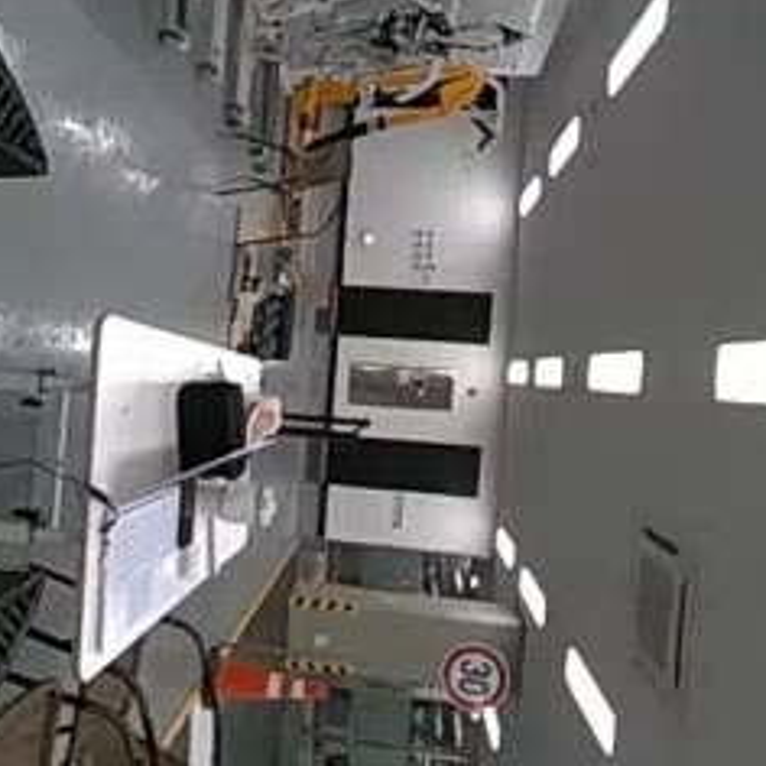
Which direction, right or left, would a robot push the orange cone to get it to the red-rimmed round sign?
right
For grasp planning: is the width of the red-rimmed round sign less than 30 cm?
no
